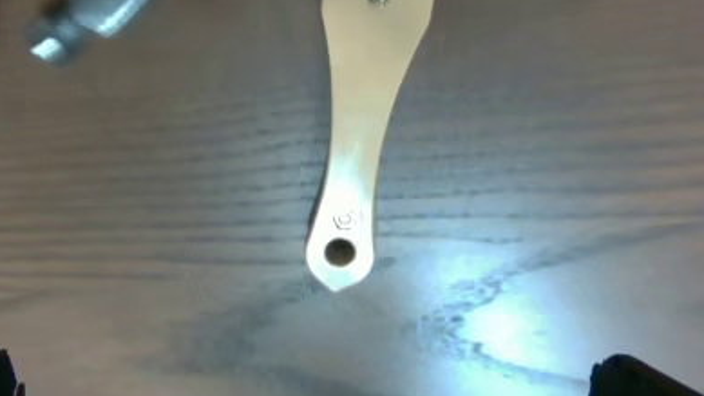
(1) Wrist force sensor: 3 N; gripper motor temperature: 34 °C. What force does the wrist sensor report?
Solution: The wrist force sensor reports 3 N.
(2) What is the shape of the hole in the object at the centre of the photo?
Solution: Round.
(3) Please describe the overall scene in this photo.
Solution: A flat, pale metallic object with a hole near its pointed end extends down from the top edge over a wood-grained surface. A blurry, shiny object is visible in the upper left, and dark shapes appear in the two lower corners. A bright reflection lies on the surface toward the lower right.
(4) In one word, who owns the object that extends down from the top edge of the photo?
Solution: Unknown.
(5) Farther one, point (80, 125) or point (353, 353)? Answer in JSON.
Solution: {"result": "point (353, 353)"}
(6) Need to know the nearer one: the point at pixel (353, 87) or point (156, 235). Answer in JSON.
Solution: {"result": "point at pixel (353, 87)"}
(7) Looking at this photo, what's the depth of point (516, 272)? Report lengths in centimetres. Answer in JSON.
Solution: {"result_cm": 22.6}
